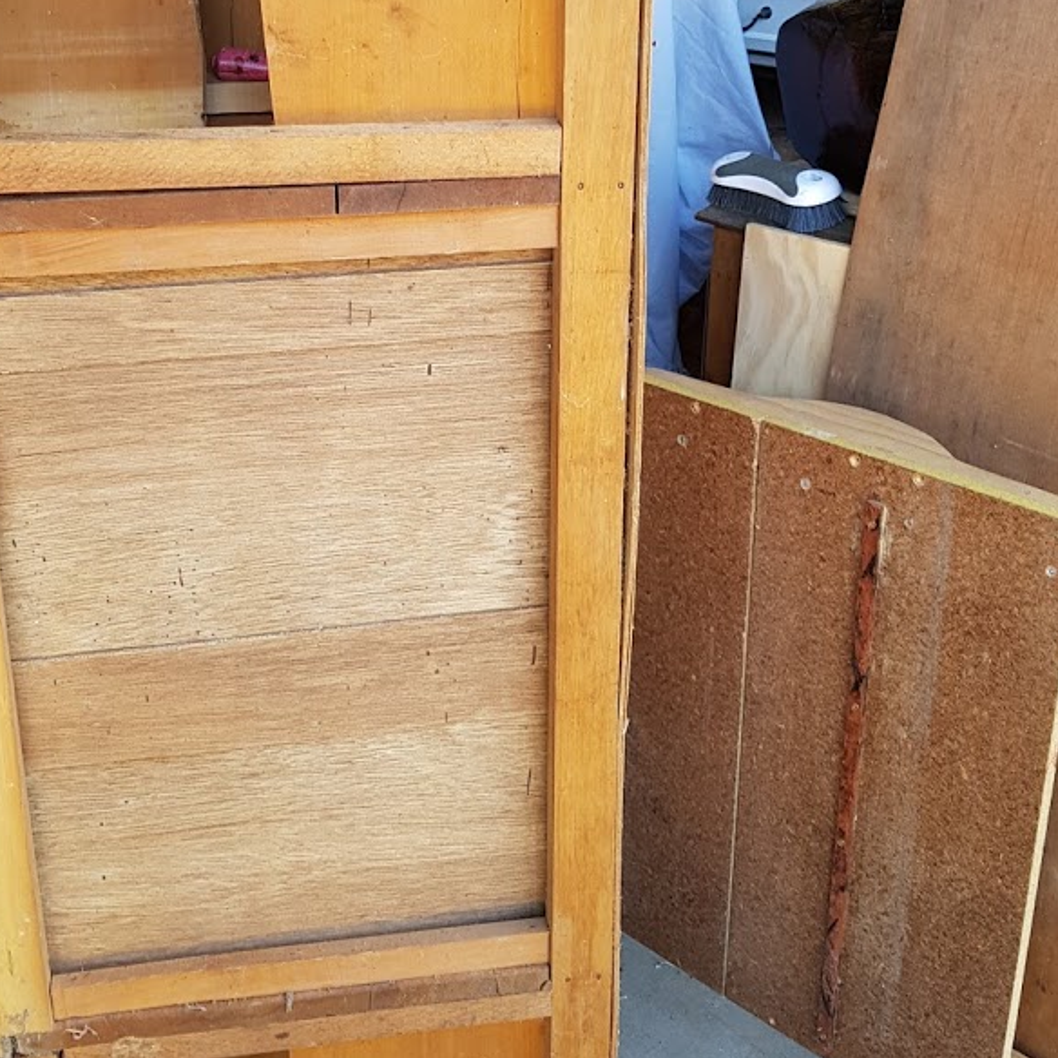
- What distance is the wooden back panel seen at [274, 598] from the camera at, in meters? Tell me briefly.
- It's roughly 1.63 m from the lens.
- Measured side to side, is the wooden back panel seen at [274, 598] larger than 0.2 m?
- yes
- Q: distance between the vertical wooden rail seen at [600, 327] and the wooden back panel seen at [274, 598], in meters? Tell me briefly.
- Estimated: 0.30 m.
